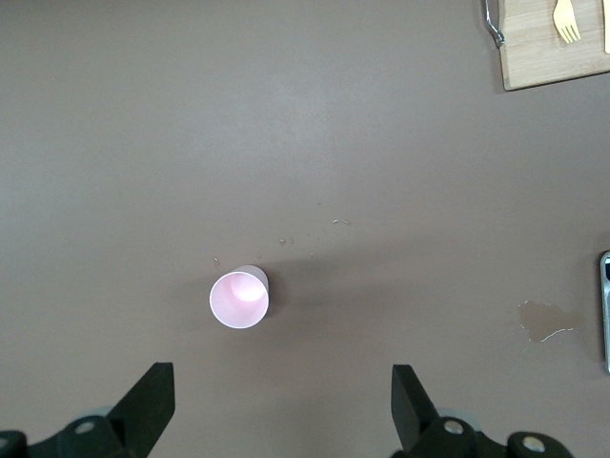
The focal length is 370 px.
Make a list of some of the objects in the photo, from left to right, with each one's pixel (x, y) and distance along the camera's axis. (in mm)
- pink cup: [239, 300], 554 mm
- wooden tray: [533, 52], 509 mm
- wooden fork: [563, 17], 501 mm

